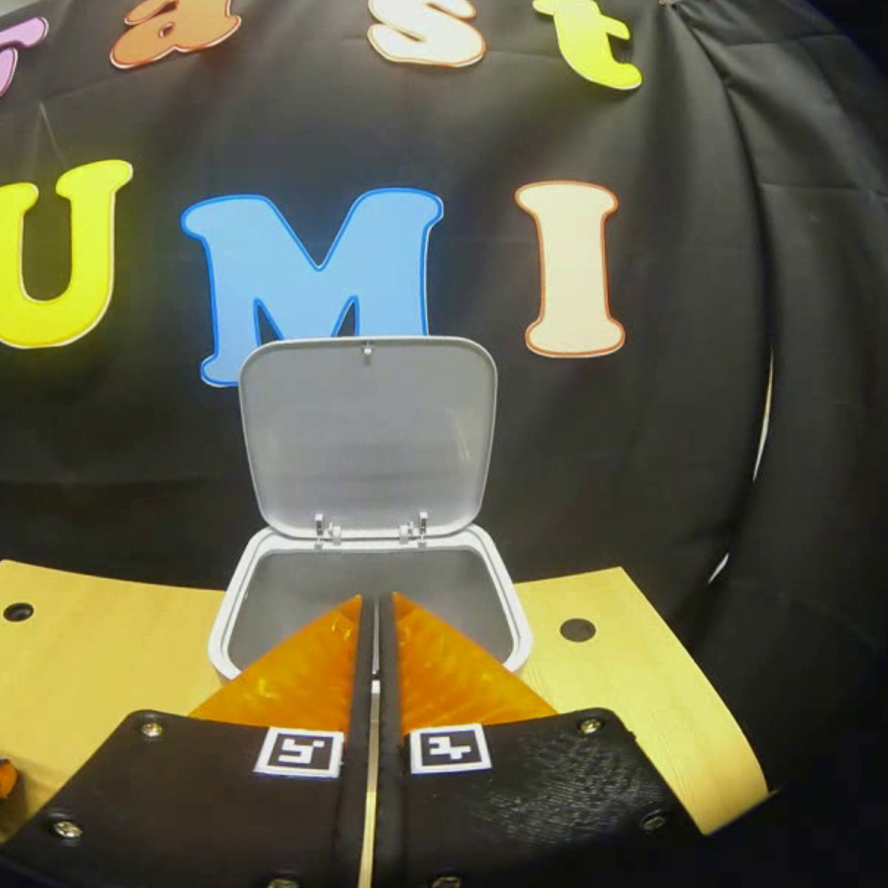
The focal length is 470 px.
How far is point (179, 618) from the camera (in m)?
0.576
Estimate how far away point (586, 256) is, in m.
0.615
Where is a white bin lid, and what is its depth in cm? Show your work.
Position in the image: (366, 408)
Endpoints: (246, 439), (493, 435)
Size in pixels = √((493 - 246)² + (439 - 435)²) = 247 px
Actual size ≈ 19.6 cm
Depth = focal length · actual size / size in pixels = 470 · 19.6 / 247 = 37.3 cm
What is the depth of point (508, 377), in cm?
65.6
